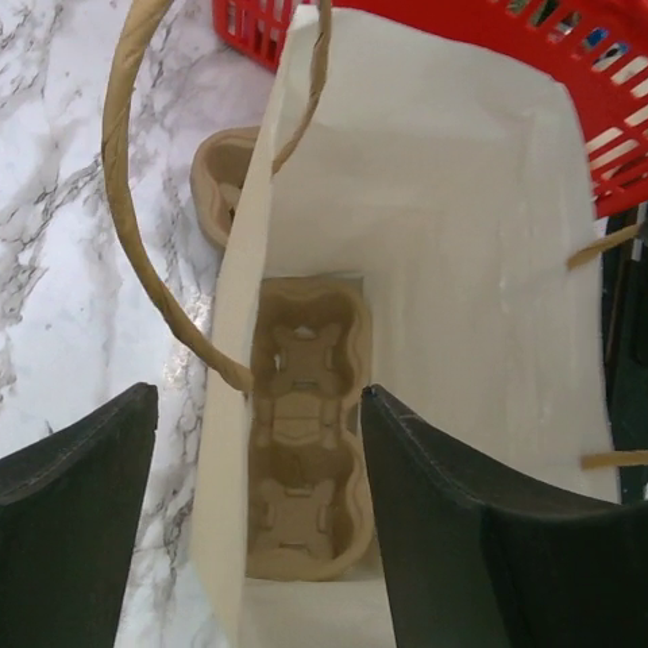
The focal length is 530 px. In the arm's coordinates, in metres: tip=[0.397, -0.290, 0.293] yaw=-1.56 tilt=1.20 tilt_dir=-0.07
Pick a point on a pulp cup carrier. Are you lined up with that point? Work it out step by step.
Pulp cup carrier: at (311, 432)
Spot straight below the gripper: (203, 464)
Offset right in the picture ≈ 0.073 m
Offset up in the picture ≈ 0.019 m
Picture right, in the arm's axes = (cos(yaw), sin(yaw)) = (cos(-1.56), sin(-1.56)) = (0.011, -1.000)
Picture up, in the arm's axes = (-sin(yaw), cos(yaw)) = (1.000, 0.011)
Move = offset right × picture right + offset up × picture up = 0.073 × (0.011, -1.000) + 0.019 × (1.000, 0.011) = (0.020, -0.073) m
Target = tip + move = (0.397, -0.290) + (0.020, -0.073) = (0.417, -0.363) m
Distance to move = √(0.020² + (-0.073)²) = 0.076 m
Lined up (within 0.02 m)? 0.076 ≥ 0.02, so no
